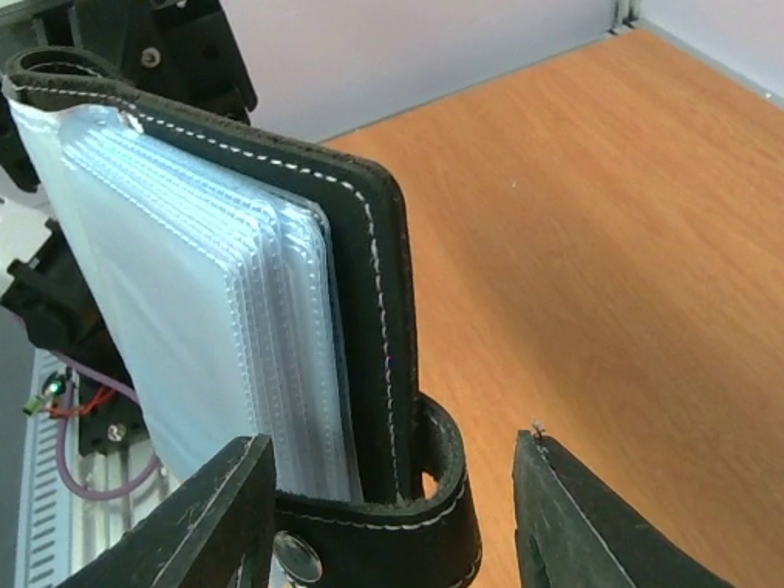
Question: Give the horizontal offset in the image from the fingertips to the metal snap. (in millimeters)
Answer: Left 16mm.

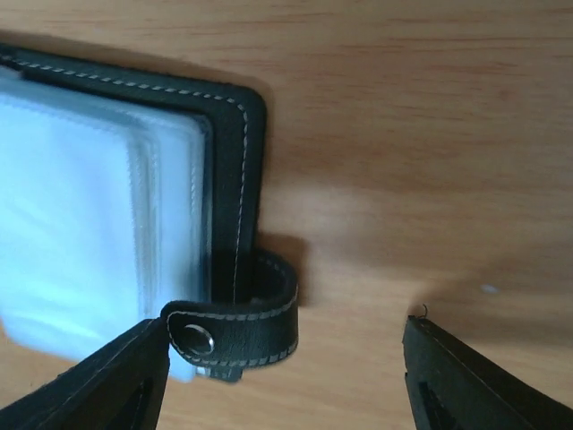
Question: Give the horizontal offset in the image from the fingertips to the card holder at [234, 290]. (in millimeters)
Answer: Left 14mm.

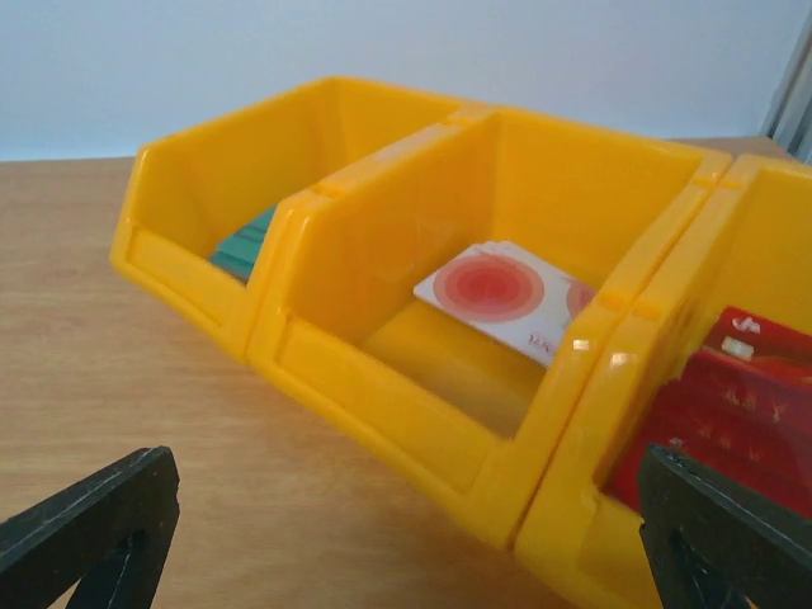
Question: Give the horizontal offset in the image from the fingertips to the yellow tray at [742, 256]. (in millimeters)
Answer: Right 144mm.

